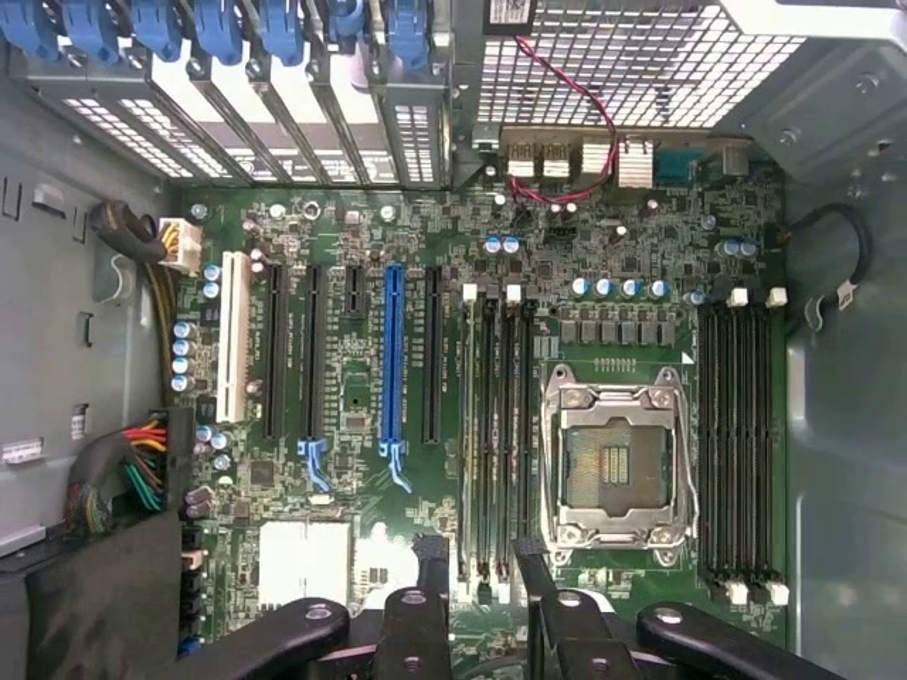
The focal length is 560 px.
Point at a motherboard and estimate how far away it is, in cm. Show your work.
Position in the image: (468, 367)
Edge pixels: (198, 433), (784, 408)
Size in the image = √((784 - 198)² + (433 - 408)²) = 587 px
Actual size ≈ 30.6 cm
Depth = focal length · actual size / size in the image = 560 · 30.6 / 587 = 29.2 cm
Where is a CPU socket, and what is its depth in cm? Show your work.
Position in the image: (615, 473)
Edge pixels: (617, 547), (622, 386)
Size in the image = √((622 - 617)² + (547 - 386)²) = 161 px
Actual size ≈ 8.3 cm
Depth = focal length · actual size / size in the image = 560 · 8.3 / 161 = 28.9 cm
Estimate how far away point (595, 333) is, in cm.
29.4
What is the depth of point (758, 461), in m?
0.289
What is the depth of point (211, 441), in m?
0.284
